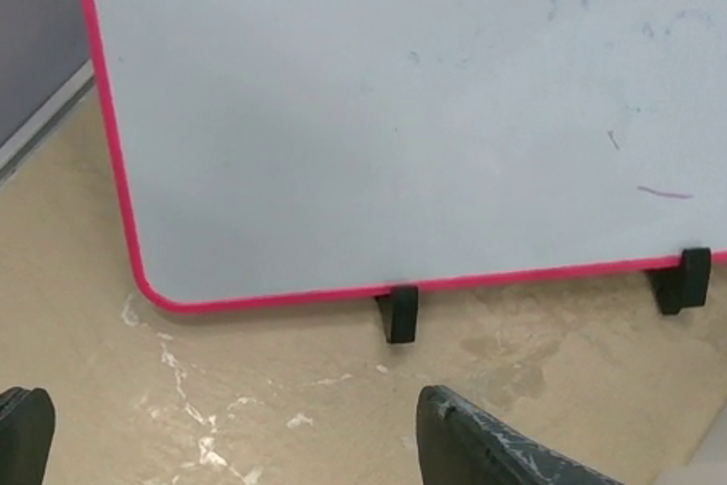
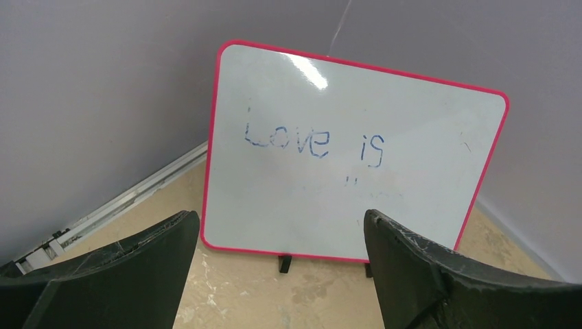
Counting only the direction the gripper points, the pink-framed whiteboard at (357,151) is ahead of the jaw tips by 21.6 cm.
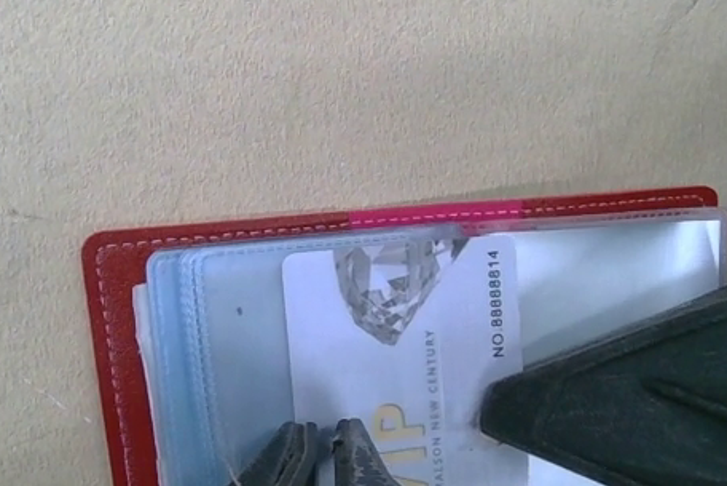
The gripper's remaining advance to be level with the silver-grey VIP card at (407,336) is 2.2 cm.
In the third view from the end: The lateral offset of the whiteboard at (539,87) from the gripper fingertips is 13.1 cm right.
